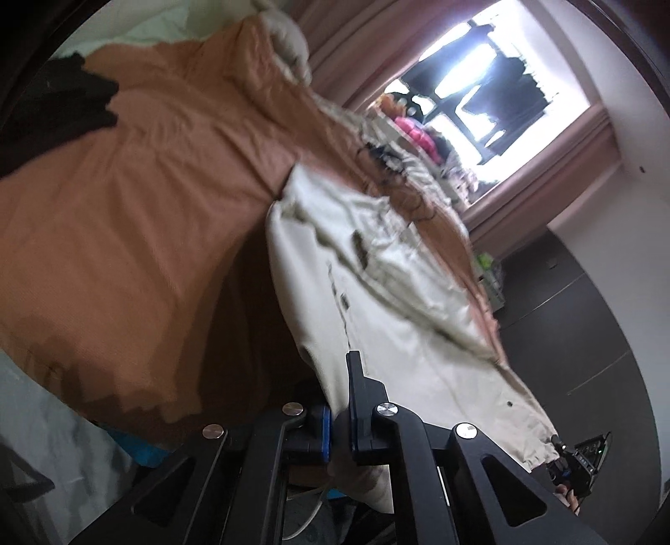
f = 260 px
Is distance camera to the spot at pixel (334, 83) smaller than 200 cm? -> Yep
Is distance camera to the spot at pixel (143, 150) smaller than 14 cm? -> Nope
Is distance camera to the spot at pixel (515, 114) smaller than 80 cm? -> Nope
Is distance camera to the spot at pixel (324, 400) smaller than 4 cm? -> Nope
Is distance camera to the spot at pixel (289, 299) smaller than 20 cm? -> Yep
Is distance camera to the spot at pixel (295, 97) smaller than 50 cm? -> Nope
